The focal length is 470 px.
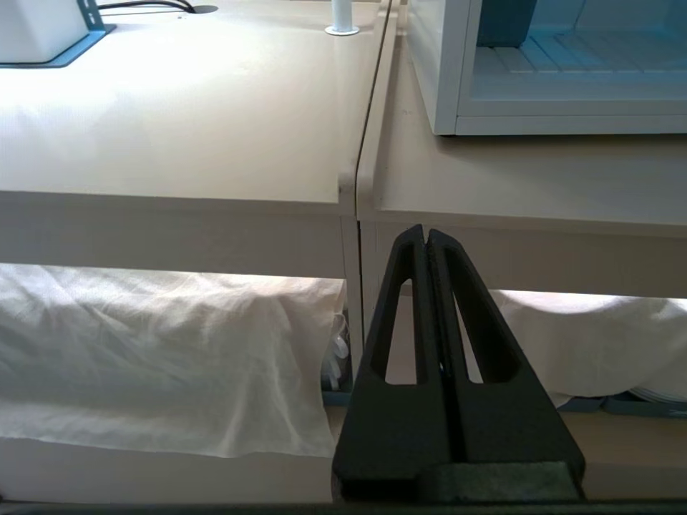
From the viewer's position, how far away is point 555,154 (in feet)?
1.536

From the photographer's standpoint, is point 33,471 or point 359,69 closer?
point 359,69

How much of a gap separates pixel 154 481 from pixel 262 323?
43.7 centimetres

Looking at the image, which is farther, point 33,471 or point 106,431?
point 33,471

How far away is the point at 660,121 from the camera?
46.0 centimetres

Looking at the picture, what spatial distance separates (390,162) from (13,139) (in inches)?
15.83

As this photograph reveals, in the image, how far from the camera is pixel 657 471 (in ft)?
2.344

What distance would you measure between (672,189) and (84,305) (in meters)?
0.831

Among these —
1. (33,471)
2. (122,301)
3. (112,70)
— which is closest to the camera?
(112,70)

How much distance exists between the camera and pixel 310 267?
18.99 inches

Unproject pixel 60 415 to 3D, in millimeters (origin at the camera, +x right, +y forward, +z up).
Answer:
(-479, 836, -270)

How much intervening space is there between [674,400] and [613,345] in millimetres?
195

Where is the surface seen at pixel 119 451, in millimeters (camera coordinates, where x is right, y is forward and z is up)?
(-379, 824, -330)

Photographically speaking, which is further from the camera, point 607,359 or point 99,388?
point 99,388

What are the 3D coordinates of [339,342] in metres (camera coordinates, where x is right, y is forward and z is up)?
(-0.006, 0.754, -0.136)

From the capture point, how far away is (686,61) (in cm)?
50.6

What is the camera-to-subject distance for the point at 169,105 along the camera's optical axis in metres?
0.583

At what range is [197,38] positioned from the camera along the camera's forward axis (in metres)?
0.776

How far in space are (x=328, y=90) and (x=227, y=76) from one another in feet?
0.481

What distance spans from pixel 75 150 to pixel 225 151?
0.155 m

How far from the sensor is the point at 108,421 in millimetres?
821

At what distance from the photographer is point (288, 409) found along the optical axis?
750 millimetres

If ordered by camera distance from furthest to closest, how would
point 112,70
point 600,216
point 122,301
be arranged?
point 122,301 → point 112,70 → point 600,216
